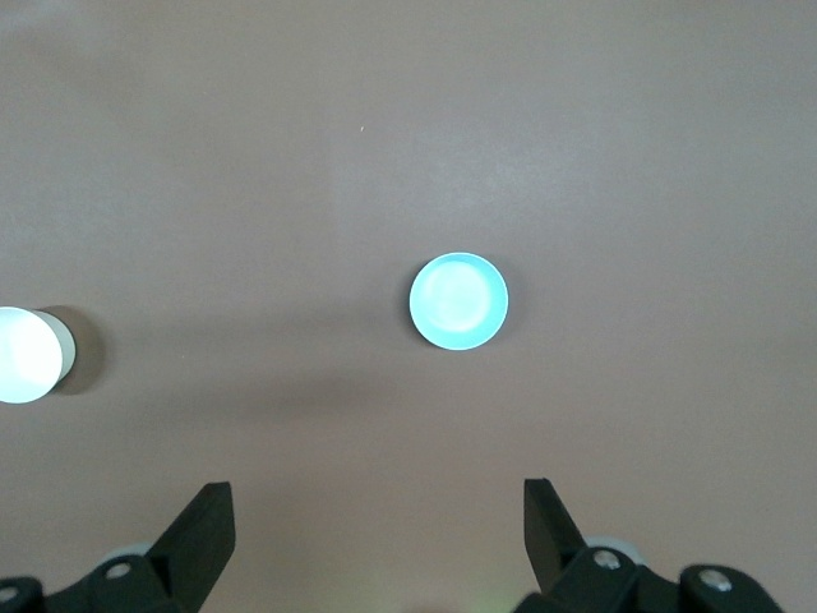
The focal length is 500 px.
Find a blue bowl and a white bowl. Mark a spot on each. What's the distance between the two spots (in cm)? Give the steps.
Blue bowl: at (458, 302), depth ≈ 63.9 cm
White bowl: at (23, 353), depth ≈ 61.0 cm
Difference in the image plane ≈ 54.9 cm
Depth difference = 63.9 − 61.0 = 2.9 cm
Straight-line distance = √(difference in the image plane² + depth difference²) = √(54.9² + 2.9²) = 55.0 cm
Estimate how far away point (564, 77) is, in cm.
60.3
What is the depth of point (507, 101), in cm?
60.7
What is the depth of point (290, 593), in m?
0.704
